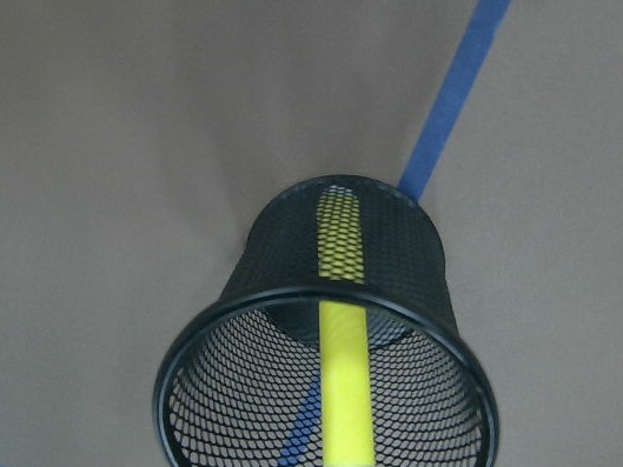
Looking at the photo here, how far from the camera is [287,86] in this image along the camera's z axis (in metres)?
0.20

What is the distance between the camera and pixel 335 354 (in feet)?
0.52

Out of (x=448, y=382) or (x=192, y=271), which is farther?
(x=192, y=271)

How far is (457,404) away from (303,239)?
6.7cm

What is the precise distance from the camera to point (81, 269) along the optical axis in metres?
0.24

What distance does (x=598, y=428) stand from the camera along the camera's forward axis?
0.24m

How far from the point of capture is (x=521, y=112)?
195mm

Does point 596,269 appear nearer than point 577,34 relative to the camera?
No

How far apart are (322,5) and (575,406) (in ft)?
0.65

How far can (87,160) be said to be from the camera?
0.22m

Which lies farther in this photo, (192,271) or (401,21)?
(192,271)

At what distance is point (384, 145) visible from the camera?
0.20m

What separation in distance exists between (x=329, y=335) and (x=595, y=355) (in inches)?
5.32

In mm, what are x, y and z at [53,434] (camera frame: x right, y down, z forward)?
(-136, 106, 284)

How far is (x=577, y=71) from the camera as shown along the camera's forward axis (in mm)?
187

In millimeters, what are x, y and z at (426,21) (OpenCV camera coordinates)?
(39, -71, 187)

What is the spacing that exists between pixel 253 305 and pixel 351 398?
45 millimetres

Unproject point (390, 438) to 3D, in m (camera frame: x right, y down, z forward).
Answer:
(0.028, 0.072, 0.190)

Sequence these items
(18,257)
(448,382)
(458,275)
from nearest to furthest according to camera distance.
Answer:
1. (448,382)
2. (458,275)
3. (18,257)

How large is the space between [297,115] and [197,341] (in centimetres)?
10.1

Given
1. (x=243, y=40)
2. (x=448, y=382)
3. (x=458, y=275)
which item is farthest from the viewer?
(x=458, y=275)

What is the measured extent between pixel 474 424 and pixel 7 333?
0.22 metres

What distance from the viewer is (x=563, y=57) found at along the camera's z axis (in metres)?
0.19
